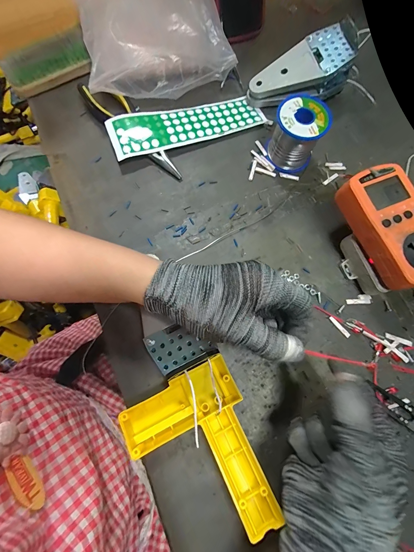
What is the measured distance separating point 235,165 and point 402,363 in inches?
12.65

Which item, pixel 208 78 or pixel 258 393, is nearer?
pixel 258 393

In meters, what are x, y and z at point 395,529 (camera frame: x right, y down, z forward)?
(0.117, 0.158, 0.162)

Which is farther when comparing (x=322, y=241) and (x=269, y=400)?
(x=322, y=241)

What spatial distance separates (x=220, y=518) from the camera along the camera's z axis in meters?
0.255

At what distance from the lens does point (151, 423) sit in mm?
266

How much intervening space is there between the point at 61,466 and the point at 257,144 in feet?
1.380

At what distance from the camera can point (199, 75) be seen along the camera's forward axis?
383 mm

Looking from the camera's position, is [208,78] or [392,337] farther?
[208,78]

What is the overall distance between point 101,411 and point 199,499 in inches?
6.13

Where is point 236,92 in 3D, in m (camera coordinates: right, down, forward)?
(0.045, -0.281, 0.398)

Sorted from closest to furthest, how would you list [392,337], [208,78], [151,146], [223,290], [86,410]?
[223,290], [86,410], [392,337], [151,146], [208,78]

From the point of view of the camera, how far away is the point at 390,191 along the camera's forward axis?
0.892 ft

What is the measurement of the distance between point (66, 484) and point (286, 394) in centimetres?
21.6

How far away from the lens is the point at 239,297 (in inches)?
7.66

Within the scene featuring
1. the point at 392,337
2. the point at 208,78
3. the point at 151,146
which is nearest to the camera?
the point at 392,337

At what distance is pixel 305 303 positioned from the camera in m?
0.209

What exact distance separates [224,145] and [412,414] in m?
0.401

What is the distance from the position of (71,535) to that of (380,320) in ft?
1.142

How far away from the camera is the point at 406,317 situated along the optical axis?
0.311 meters

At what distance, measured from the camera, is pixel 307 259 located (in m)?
0.329

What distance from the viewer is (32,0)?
1.140ft

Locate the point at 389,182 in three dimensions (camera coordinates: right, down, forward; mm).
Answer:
(194, -100, 276)
